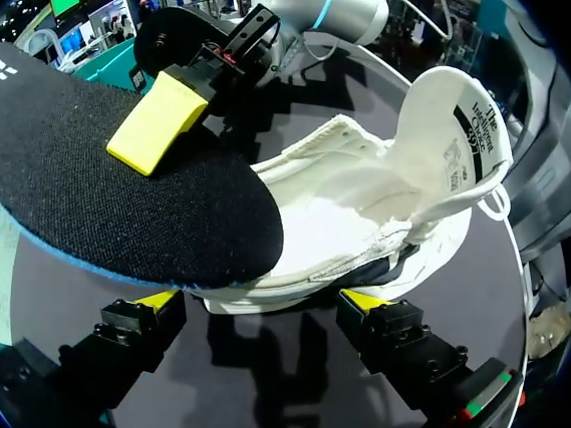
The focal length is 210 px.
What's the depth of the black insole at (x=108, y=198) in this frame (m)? 0.049 meters
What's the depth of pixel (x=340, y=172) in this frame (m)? 0.142 meters
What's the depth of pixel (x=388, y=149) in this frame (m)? 0.116 meters
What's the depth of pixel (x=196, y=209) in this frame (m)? 0.074 meters
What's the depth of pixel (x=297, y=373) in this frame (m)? 0.140 meters
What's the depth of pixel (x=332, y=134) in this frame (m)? 0.107 meters
